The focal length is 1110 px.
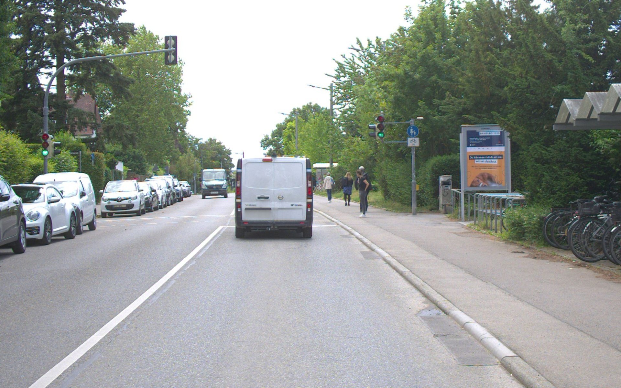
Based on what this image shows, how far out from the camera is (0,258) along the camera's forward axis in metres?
20.5

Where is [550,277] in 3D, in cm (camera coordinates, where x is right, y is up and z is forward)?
(340, -122, 1559)

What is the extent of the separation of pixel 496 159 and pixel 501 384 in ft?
85.9

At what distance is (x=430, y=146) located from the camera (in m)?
44.4

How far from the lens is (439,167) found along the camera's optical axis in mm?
42106

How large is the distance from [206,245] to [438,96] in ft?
72.9

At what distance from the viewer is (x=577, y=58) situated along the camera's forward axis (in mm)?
21560

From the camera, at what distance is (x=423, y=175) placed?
45.8m

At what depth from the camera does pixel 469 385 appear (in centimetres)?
803

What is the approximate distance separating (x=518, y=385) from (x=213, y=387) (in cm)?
220

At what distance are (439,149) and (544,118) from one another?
73.7 feet

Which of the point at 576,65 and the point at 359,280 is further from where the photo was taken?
the point at 576,65

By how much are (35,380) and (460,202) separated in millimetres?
33267

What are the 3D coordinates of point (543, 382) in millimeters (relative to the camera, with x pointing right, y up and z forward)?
(1695, -1377, 7992)

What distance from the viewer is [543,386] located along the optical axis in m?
7.71

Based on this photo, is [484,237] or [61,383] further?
[484,237]

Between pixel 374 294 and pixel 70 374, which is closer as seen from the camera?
pixel 70 374

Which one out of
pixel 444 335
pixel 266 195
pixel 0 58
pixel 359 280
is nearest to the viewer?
pixel 444 335

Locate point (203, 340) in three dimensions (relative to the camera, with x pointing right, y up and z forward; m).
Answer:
(-0.96, -1.37, 10.16)

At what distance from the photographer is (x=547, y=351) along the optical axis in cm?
921

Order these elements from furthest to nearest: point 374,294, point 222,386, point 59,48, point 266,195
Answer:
1. point 59,48
2. point 266,195
3. point 374,294
4. point 222,386

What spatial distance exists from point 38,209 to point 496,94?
1561cm

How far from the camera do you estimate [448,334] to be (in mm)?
10538
